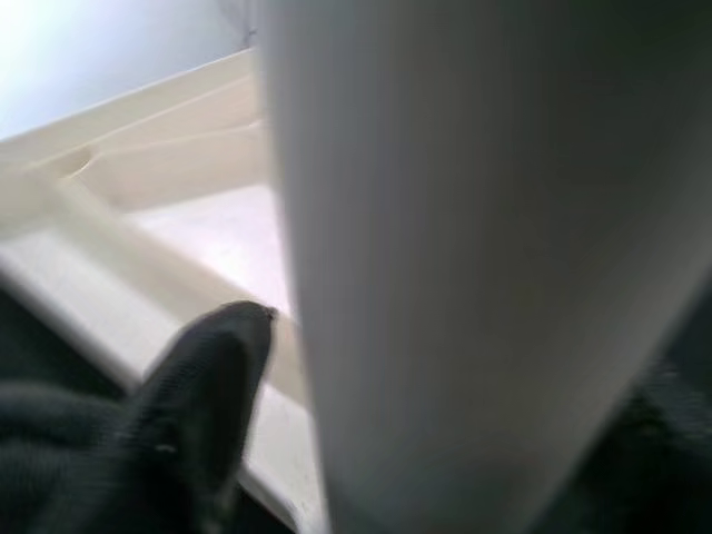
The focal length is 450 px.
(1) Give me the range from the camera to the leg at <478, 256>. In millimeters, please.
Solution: I'd say 53 mm.
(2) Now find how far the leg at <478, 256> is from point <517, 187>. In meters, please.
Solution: Looks like 0.009 m.
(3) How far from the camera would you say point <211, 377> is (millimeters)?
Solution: Roughly 70 mm from the viewpoint.
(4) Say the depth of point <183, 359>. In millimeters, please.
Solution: Its depth is about 69 mm.
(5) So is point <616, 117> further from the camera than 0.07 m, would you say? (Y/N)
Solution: N.
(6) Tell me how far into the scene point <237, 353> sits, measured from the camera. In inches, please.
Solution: I'd estimate 3.0 in.
